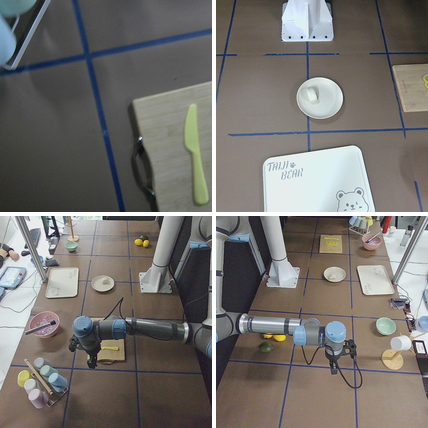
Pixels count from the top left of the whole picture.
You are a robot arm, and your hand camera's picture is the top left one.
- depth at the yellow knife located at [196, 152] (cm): 33.1
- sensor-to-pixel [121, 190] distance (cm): 35.3
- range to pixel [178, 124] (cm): 32.9
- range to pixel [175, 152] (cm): 33.2
